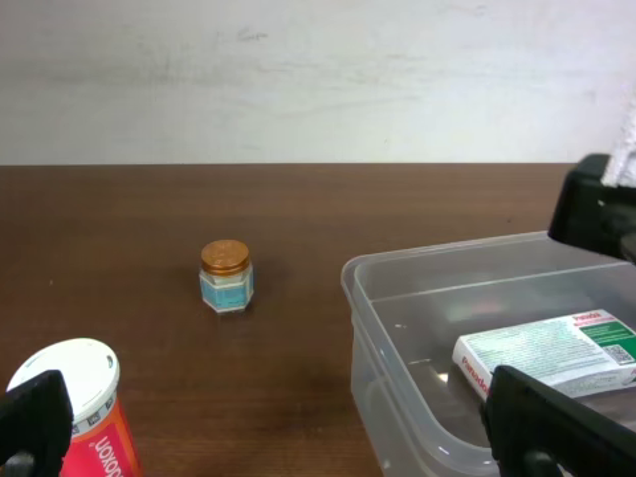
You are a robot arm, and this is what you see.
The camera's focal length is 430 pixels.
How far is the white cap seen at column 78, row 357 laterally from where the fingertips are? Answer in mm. 76 millimetres left
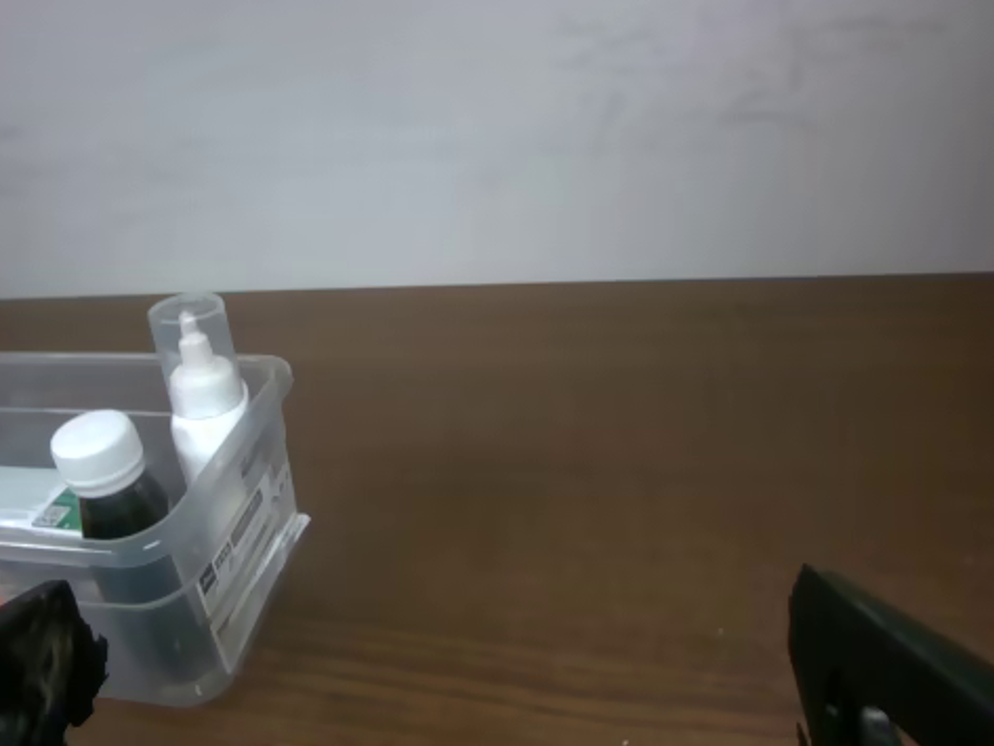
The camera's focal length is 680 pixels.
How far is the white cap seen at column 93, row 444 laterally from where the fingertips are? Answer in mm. 116 millimetres left
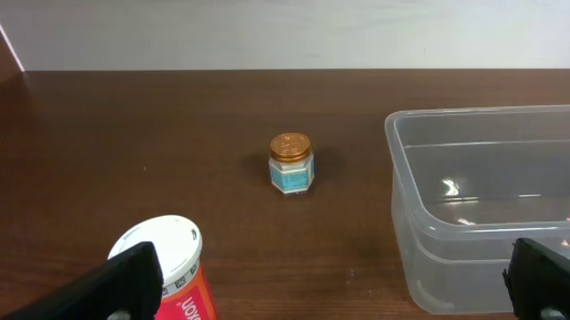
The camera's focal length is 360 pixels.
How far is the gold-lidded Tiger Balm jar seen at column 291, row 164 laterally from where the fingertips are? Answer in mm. 44 millimetres left
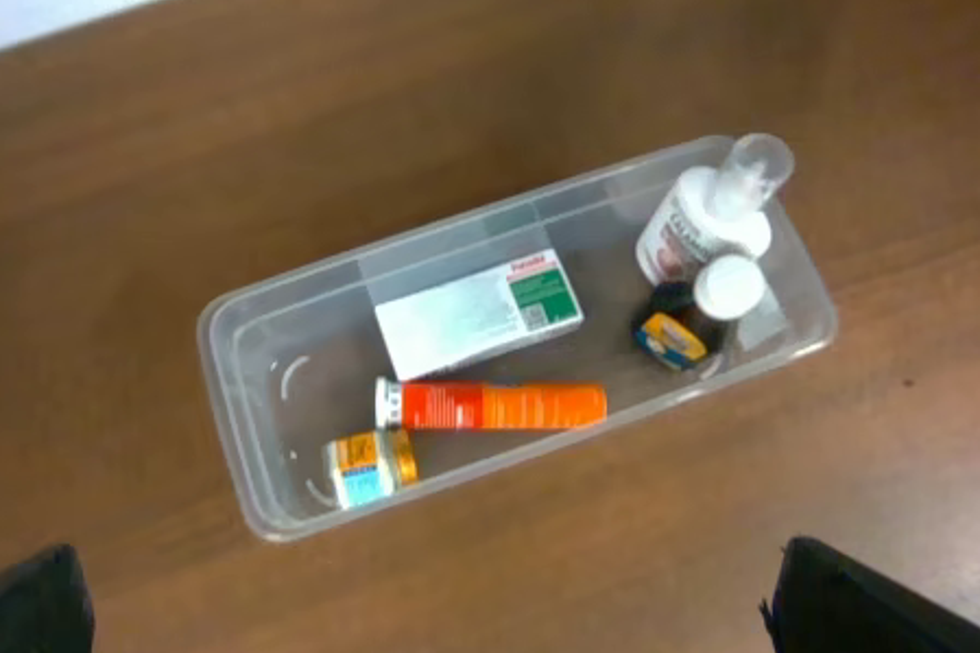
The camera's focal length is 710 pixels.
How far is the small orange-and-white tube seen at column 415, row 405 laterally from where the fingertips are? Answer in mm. 13 millimetres left
